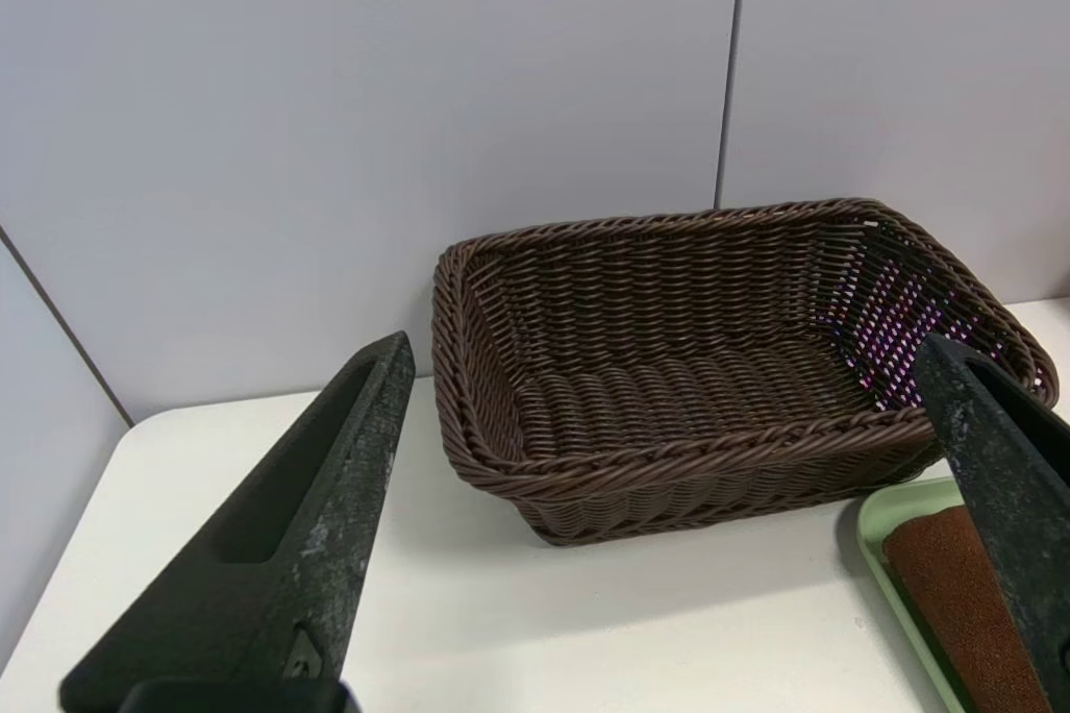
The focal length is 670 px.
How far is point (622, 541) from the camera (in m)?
0.371
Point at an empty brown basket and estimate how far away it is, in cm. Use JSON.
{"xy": [724, 366], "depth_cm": 46.6}
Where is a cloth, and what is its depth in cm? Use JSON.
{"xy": [969, 615], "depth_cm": 29.0}
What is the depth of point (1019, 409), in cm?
9.6
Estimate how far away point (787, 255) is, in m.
0.454
